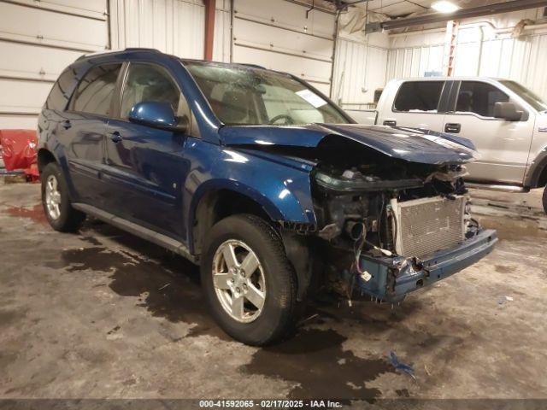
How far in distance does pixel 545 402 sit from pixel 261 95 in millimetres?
2614

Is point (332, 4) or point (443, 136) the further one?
point (332, 4)

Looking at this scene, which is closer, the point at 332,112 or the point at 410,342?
the point at 410,342

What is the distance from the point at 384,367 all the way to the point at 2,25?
27.7 ft

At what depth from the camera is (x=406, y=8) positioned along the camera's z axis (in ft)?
42.0

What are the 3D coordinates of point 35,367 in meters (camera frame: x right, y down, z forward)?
(-1.22, 0.83, 2.17)

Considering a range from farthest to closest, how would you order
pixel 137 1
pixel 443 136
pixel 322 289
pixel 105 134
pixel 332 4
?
1. pixel 332 4
2. pixel 137 1
3. pixel 105 134
4. pixel 443 136
5. pixel 322 289

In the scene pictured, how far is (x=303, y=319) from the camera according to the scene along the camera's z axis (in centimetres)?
280

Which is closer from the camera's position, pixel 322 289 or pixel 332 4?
pixel 322 289

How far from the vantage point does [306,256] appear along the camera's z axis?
7.21 feet

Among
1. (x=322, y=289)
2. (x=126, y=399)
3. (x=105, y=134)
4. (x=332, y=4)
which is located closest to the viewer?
(x=126, y=399)

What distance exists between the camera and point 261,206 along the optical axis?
227cm

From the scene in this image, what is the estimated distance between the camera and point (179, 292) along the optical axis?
317cm

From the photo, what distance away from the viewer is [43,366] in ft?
7.16

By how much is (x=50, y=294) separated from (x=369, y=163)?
2.39 meters

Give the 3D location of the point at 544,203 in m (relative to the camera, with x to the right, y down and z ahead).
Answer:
(3.96, -0.02, 6.23)

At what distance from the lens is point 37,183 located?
7465 mm

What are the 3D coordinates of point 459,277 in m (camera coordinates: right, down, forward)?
(1.64, 0.64, 3.75)

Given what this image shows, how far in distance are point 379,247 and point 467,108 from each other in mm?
5131

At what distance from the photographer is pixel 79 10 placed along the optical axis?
823 cm

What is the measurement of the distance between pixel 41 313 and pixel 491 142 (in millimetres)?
6051

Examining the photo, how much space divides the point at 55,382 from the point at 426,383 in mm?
1851

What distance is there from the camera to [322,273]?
2.30m
